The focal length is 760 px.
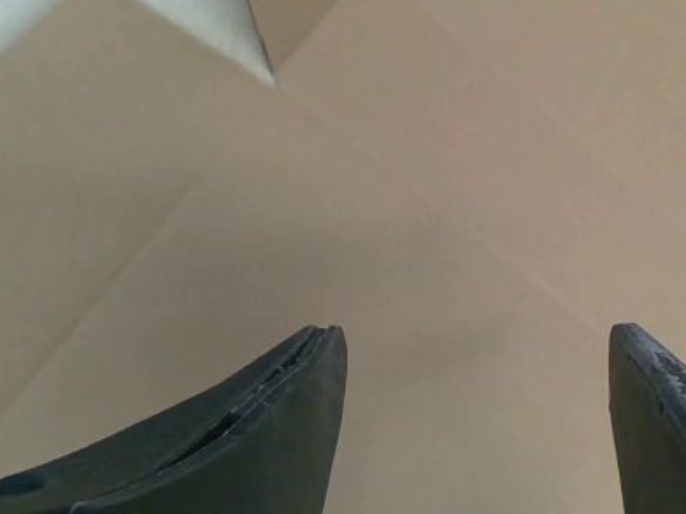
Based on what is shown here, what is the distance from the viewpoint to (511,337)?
0.256 metres

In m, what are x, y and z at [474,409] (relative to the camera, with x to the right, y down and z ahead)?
(0.043, 0.050, 0.247)

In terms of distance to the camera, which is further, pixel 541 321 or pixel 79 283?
pixel 541 321

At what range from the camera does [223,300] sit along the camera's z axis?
0.755 ft

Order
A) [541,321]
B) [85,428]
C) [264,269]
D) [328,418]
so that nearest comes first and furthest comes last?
[328,418] → [85,428] → [264,269] → [541,321]

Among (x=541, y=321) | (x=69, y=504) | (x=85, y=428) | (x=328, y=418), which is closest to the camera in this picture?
(x=69, y=504)

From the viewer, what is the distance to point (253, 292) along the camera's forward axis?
233mm

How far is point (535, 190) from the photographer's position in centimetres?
27.1

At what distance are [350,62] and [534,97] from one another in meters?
0.073

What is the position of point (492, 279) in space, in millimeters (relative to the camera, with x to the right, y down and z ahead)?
(52, 8, 258)

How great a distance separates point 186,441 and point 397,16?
0.206 m

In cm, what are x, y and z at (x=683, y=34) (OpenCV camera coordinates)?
(15.2, -10.1, 31.2)

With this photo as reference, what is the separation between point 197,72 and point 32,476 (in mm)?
174

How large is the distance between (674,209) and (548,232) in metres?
0.066

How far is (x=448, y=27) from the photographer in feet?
0.893

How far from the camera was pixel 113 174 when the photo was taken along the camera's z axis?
227mm

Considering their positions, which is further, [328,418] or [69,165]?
[69,165]

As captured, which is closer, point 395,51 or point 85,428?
point 85,428

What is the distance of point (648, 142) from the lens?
29.3 cm

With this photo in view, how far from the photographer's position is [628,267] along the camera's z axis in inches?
10.94

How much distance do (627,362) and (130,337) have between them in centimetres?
14.2

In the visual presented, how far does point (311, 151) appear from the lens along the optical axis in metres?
0.246
